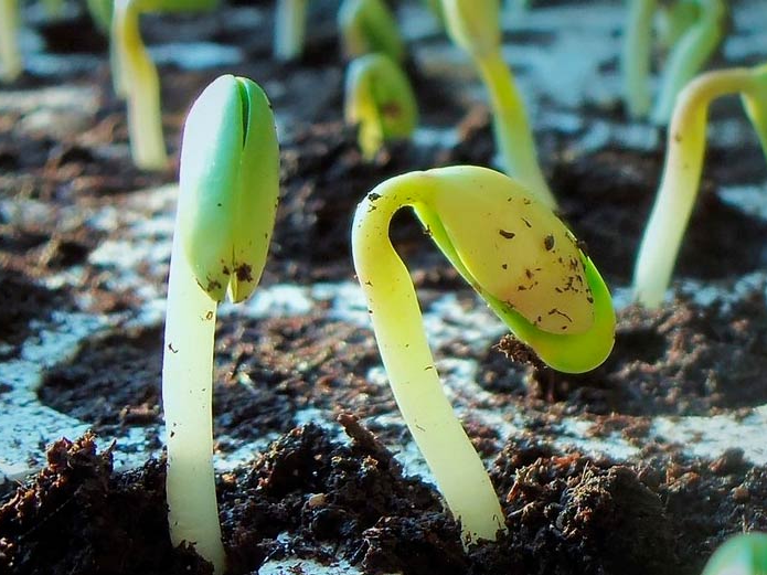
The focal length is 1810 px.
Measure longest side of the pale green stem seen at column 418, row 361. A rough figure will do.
approx. 3 centimeters
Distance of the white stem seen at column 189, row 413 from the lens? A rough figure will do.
approx. 17 centimeters
